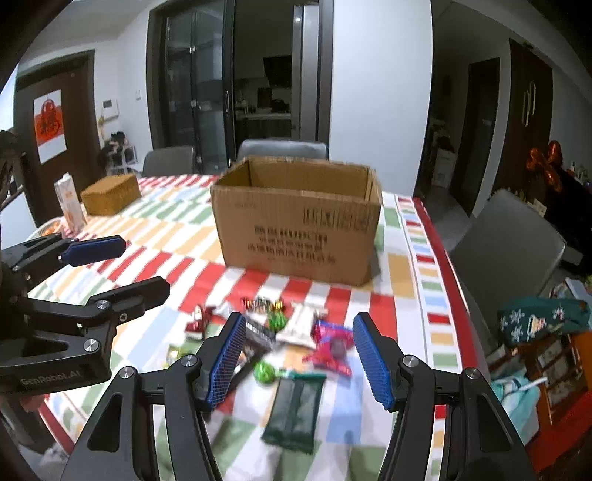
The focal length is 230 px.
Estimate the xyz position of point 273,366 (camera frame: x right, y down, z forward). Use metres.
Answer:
(-0.029, 0.124, 0.231)

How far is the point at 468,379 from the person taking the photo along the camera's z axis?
0.202 feet

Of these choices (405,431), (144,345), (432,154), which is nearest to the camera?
(405,431)

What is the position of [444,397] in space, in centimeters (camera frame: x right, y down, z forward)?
(5.7, 5.6, 6.2)

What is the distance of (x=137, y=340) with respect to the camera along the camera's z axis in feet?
0.825

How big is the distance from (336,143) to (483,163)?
2050 mm

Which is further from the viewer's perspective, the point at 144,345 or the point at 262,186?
the point at 262,186

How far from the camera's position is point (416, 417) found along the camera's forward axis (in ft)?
0.169

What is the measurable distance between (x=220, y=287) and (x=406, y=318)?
0.946ft

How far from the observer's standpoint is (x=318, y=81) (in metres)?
1.126

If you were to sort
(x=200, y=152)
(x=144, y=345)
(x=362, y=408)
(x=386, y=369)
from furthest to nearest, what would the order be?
(x=200, y=152), (x=144, y=345), (x=362, y=408), (x=386, y=369)

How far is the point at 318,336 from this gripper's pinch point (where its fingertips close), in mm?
149

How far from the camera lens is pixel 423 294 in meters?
0.334

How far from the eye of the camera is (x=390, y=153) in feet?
4.047

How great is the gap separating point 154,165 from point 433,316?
3.893ft

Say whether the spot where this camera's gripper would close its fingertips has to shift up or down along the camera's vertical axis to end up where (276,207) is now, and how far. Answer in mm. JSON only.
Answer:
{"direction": "up", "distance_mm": 96}

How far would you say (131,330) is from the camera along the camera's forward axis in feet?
0.864

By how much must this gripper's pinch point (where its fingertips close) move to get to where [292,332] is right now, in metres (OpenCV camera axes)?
(-0.010, 0.057, 0.135)

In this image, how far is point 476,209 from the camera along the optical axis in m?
2.035

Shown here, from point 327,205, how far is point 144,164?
1.093 m

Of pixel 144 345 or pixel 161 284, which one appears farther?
pixel 144 345

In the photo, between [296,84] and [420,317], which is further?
[296,84]

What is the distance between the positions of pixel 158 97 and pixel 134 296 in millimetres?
2220

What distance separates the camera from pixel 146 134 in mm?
1518

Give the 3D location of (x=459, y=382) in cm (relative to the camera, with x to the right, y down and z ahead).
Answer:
(6.5, 5.2, 6.5)

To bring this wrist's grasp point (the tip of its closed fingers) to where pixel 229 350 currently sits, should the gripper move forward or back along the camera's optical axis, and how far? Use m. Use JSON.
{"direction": "back", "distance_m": 0.035}

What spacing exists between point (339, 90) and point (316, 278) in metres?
1.254
